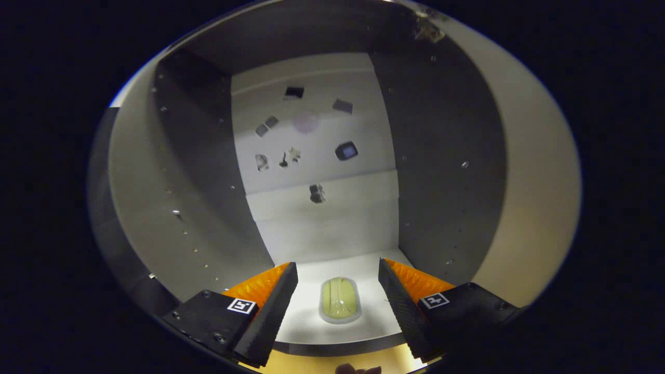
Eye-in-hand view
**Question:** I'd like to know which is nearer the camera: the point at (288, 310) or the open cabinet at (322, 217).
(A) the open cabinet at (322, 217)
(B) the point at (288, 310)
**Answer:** (B)

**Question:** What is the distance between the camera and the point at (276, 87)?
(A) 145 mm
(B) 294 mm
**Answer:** (B)

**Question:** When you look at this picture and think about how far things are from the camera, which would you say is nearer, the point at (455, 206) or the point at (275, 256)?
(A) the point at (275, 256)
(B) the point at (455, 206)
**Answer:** (B)

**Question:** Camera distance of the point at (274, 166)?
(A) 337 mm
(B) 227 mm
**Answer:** (A)

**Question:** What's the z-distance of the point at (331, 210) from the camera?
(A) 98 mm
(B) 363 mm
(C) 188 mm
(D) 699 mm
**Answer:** (B)

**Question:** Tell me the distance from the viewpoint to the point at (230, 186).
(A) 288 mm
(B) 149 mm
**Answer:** (A)

